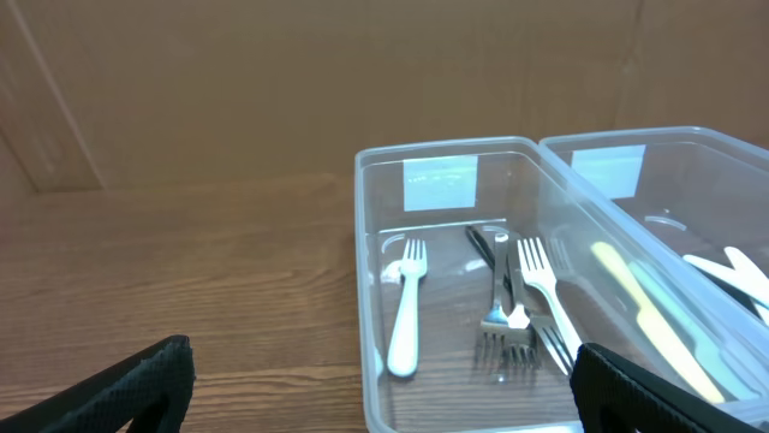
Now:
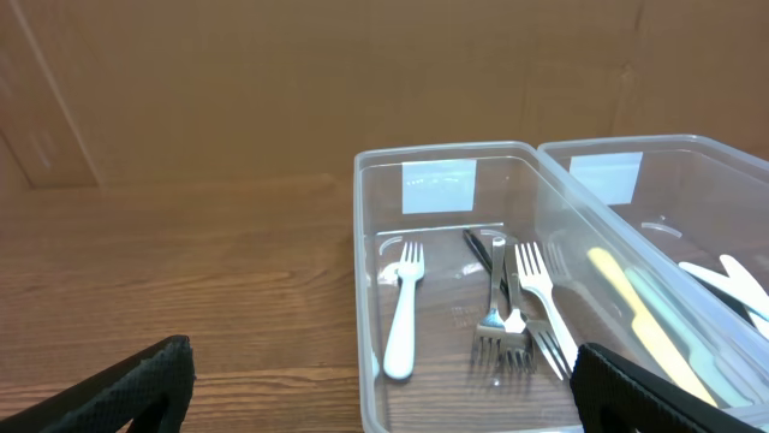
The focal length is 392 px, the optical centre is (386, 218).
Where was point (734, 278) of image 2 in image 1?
[740, 270]
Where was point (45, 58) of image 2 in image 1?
[46, 62]
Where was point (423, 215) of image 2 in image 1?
[425, 213]
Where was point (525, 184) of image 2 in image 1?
[527, 179]
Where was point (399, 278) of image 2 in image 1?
[402, 276]
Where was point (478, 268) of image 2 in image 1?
[481, 265]
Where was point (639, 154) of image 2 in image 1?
[642, 147]
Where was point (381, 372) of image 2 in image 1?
[385, 369]
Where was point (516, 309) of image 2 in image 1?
[519, 305]
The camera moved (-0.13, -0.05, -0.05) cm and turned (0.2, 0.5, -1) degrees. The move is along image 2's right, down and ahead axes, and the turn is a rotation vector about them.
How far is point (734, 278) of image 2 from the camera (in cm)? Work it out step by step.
Match in image 1: (740, 270)
Lens distortion: small
Without the rotation = (740, 270) rotated by (-0.2, -0.5, 1) degrees = (733, 277)
Disparity in x = 733 - 734 = -1 px, too small to triangulate
Depth: about 34.3 cm
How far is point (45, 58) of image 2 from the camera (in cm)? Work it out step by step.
Match in image 1: (46, 62)
Lens distortion: small
Without the rotation = (46, 62) rotated by (-0.2, -0.5, 1) degrees = (43, 56)
Disparity in x = 43 - 45 = -2 px, too small to triangulate
Depth: about 51.9 cm
